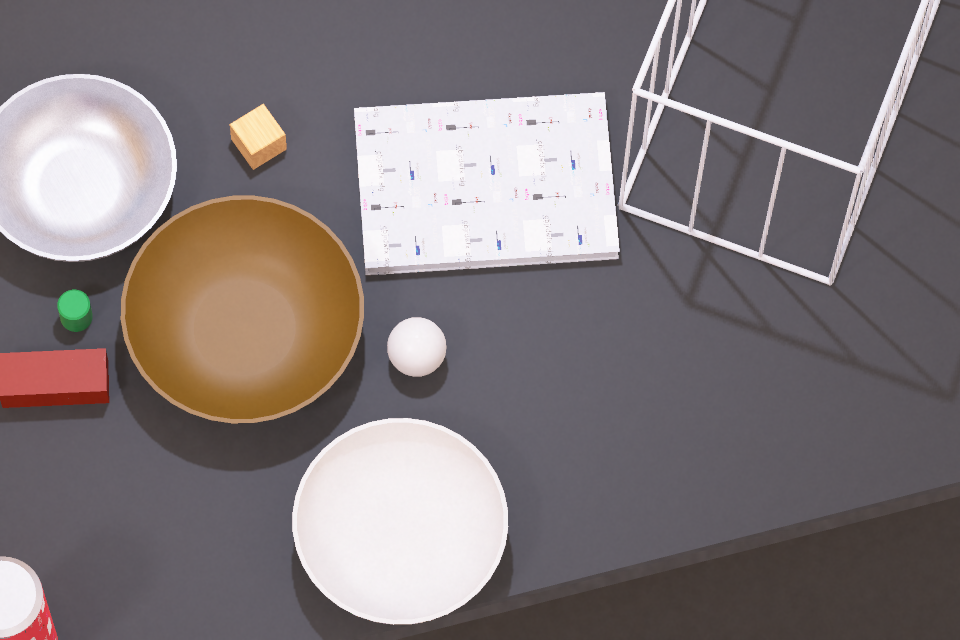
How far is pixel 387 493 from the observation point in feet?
8.80

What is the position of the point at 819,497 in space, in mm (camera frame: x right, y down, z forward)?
(227, 119, 2690)

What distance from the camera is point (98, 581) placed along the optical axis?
2.66 m

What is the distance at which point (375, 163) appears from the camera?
2.75 metres

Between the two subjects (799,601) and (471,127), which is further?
(799,601)

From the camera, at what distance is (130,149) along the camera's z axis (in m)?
2.76

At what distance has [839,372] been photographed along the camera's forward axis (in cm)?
272.1

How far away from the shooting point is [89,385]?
268.4 cm

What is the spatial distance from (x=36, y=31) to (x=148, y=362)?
0.27 m

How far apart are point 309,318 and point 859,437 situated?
1.247ft

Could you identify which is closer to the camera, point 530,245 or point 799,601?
point 530,245

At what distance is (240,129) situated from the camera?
274.7 cm

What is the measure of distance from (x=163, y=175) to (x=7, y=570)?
13.56 inches

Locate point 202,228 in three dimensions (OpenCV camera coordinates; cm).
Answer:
(-18.8, -6.2, 272.2)

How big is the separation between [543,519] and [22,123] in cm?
45.2

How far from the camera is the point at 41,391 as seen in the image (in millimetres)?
2682

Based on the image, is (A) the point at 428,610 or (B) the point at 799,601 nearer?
(A) the point at 428,610

